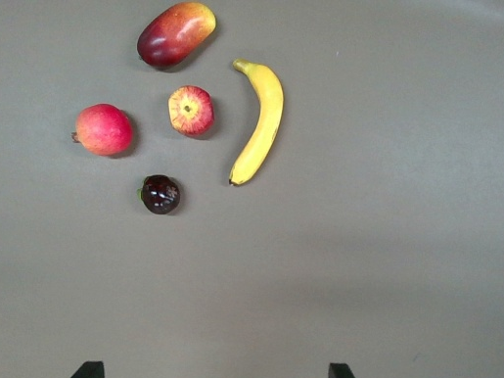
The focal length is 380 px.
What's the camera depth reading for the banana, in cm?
55.9
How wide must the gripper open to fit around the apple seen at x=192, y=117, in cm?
6.1
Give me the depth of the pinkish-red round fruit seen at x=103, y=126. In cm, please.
53.6
